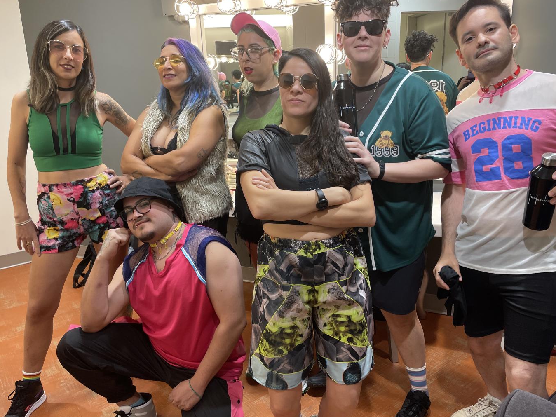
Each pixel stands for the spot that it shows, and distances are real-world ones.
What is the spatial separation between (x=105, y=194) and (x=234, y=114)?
1.06m

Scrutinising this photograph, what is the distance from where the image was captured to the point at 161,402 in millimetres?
2137

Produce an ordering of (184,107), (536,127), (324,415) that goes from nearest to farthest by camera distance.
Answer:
(536,127) → (324,415) → (184,107)

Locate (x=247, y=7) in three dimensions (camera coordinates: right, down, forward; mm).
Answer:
(-227, -1523, 3059)

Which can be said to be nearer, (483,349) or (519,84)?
(519,84)

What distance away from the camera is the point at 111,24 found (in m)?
3.64

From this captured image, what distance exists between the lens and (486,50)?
138cm

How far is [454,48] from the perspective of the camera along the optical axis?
250 centimetres

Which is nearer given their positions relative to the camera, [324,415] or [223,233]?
[324,415]

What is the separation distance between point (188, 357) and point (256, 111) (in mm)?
1227

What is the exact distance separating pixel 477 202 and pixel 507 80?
0.44 meters

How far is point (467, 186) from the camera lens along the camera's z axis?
1.54m

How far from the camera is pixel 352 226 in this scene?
1.39 m

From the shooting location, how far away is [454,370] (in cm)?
226

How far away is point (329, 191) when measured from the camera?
4.40ft

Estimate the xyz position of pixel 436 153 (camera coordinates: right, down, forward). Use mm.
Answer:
(599, -207, 1528)

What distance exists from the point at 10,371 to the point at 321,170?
7.63ft

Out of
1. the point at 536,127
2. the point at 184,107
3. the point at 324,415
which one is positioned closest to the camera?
the point at 536,127

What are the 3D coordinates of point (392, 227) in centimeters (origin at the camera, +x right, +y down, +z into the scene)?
(46, 8, 162)

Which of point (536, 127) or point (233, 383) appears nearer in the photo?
point (536, 127)

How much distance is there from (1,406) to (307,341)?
180cm

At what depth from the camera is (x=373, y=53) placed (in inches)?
59.4

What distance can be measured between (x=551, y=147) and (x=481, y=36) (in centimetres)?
44
